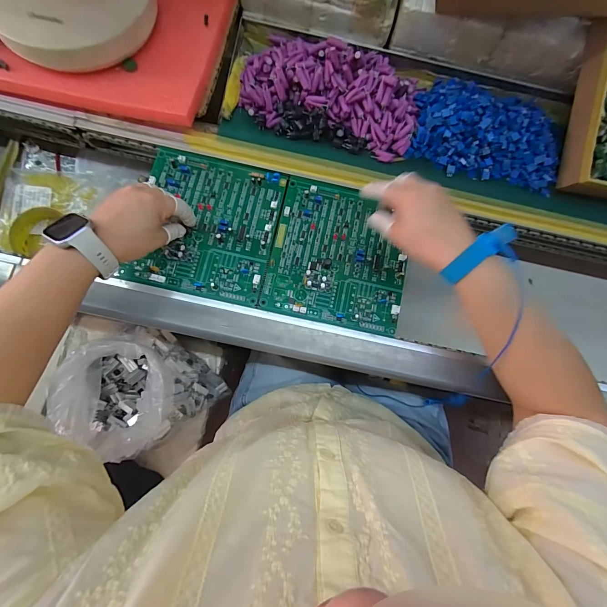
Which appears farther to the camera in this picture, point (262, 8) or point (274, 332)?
point (262, 8)

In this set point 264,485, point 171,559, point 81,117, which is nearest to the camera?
point 171,559

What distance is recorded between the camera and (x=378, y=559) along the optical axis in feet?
0.699

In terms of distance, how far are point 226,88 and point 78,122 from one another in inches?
8.11

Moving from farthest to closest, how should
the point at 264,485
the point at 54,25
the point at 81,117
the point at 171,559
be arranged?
the point at 81,117 → the point at 54,25 → the point at 264,485 → the point at 171,559

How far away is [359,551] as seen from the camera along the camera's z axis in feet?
0.716

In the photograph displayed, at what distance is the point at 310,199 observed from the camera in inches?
17.11

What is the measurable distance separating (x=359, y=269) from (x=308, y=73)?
261 millimetres

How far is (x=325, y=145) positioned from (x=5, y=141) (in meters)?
0.513

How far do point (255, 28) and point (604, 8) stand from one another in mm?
423

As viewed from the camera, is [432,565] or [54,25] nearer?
[432,565]

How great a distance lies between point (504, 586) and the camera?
203 mm

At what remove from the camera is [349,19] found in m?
0.454

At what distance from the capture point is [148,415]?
0.466 m

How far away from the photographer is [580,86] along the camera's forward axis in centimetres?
42.4

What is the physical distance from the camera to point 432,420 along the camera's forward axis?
52.6 cm

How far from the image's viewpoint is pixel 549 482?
253mm

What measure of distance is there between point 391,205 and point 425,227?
4.8cm

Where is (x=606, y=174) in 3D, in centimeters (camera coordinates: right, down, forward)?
(38.5, -16.4, 40.5)

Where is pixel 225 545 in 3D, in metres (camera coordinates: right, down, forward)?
(-0.053, 0.166, 0.219)

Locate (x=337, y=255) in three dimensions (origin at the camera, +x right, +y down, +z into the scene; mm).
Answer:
(46, -64, 424)

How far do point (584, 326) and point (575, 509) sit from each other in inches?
19.41

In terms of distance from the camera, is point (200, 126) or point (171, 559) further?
point (200, 126)
